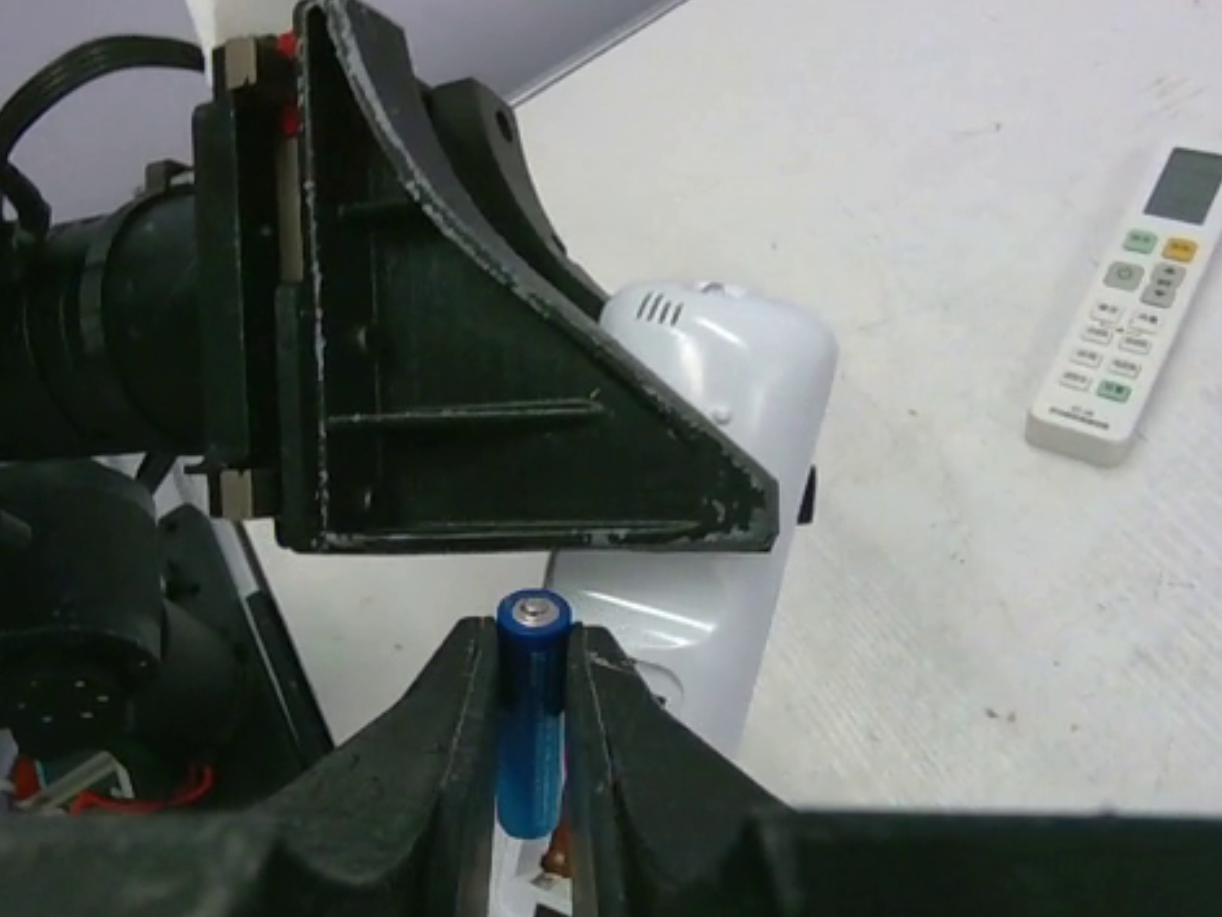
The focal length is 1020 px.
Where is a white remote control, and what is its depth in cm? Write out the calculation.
Pixel: (1122, 332)
Opposite edges: (1097, 283), (1182, 321)
Size in pixels = sqrt((1182 - 1097)^2 + (321 - 283)^2) = 93 px
Actual size ≈ 3.3 cm
Distance = focal length * actual size / size in pixels = 1020 * 3.3 / 93 = 36.2 cm
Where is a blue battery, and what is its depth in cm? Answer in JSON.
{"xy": [537, 617], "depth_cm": 14.1}
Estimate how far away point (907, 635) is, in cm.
36.8
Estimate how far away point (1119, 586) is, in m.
0.353
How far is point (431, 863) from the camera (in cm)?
7.0
